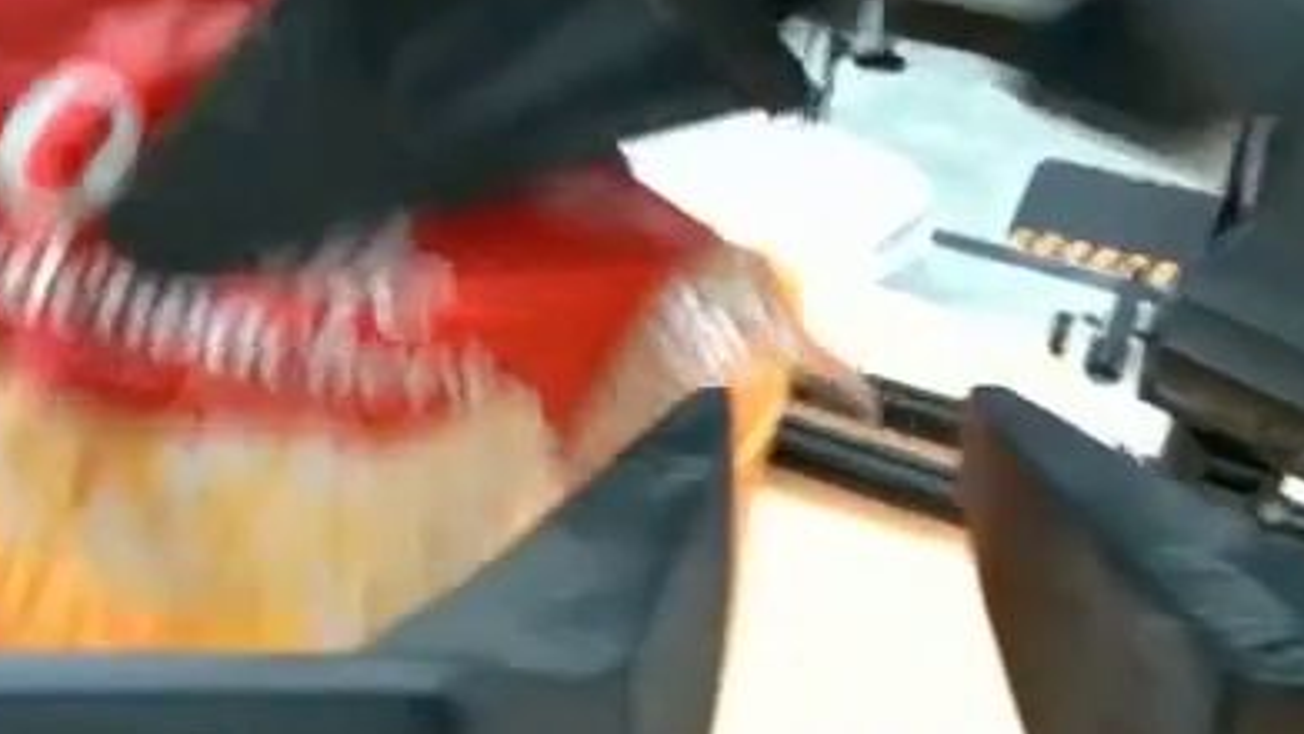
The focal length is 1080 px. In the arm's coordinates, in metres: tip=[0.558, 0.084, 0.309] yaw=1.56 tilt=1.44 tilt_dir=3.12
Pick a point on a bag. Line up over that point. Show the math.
Bag: at (121, 358)
Going straight down, the gripper lands: below the image
Error right in the image ≈ -0.086 m
Error up in the image ≈ 0.020 m
Image right, in the arm's axes = (cos(yaw), sin(yaw)) = (cos(1.56), sin(1.56)) = (0.011, 1.000)
Image up, in the arm's axes = (-sin(yaw), cos(yaw)) = (-1.000, 0.011)
Move = error right × image right + error up × image up = -0.086 × (0.011, 1.000) + 0.020 × (-1.000, 0.011) = (-0.021, -0.086) m
Goal = tip + move = (0.558, 0.084) + (-0.021, -0.086) = (0.537, -0.002) m
Length of the move = √((-0.021)² + (-0.086)²) = 0.089 m
Lined up to begin with (within 0.02 m)? 0.089 ≥ 0.02, so no
